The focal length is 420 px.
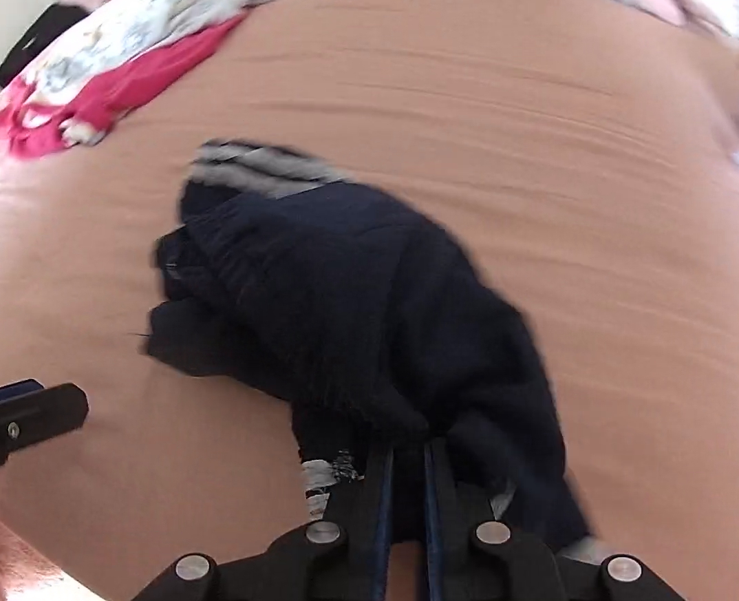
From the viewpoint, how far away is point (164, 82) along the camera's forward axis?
1.084ft

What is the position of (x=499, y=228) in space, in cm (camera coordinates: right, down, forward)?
(6.7, -3.8, 21.2)

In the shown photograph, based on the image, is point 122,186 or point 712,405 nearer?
point 712,405

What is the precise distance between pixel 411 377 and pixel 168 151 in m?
0.267

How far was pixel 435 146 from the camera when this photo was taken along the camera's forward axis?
24.9cm

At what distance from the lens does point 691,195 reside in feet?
0.723

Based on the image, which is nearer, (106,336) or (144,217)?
(106,336)

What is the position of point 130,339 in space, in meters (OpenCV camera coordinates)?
(-0.126, 0.018, 0.197)

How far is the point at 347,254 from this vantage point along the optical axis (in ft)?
0.405

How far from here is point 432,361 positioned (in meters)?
0.114

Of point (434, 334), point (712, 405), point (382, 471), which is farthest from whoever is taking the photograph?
point (712, 405)

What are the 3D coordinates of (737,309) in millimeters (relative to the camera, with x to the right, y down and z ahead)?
(207, 0, 174)

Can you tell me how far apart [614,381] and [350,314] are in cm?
12.6

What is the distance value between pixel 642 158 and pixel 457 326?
0.228 m

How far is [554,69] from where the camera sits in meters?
0.305

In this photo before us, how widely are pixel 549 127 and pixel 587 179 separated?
0.054 metres

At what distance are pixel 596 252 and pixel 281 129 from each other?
21.5 centimetres

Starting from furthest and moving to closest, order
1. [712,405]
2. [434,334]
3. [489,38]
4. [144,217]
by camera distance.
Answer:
[489,38], [144,217], [712,405], [434,334]

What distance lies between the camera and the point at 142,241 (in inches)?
9.16

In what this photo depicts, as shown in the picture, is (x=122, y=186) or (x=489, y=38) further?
(x=489, y=38)

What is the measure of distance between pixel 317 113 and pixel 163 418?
0.720ft

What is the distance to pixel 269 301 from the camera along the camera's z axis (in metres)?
0.124

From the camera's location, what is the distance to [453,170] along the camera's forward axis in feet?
0.778
